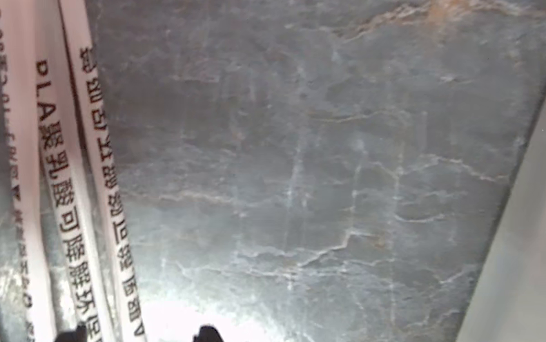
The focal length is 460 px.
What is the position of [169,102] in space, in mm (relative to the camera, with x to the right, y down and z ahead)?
(-29, -18, 129)

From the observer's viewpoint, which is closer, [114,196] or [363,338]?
[114,196]

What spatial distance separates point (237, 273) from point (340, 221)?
0.118 ft

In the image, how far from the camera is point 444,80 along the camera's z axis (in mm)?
164

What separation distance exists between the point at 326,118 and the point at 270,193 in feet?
0.089

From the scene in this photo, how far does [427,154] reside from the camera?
6.66 inches

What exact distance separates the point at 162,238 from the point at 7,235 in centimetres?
4.5

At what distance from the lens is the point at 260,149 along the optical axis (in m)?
0.145

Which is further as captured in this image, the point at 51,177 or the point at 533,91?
the point at 533,91

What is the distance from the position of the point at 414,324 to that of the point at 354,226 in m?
0.042

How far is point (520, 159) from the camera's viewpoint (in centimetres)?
18.5

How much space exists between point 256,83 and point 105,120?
0.045 meters

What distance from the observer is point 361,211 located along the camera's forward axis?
165mm

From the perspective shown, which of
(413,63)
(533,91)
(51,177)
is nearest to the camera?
(51,177)

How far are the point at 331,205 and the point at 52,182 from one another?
0.283 ft

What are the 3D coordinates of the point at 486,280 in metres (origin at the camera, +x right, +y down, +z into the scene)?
(0.065, 0.031, 0.188)

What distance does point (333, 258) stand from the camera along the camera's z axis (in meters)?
0.166

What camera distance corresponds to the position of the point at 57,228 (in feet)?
0.409

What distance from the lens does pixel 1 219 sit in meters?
0.117

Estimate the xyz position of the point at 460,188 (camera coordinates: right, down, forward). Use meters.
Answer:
(0.057, 0.003, 0.178)

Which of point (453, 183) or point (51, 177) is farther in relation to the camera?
point (453, 183)

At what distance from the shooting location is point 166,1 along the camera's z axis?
0.394 ft

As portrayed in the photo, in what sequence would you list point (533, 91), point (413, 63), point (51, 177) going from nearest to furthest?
point (51, 177)
point (413, 63)
point (533, 91)
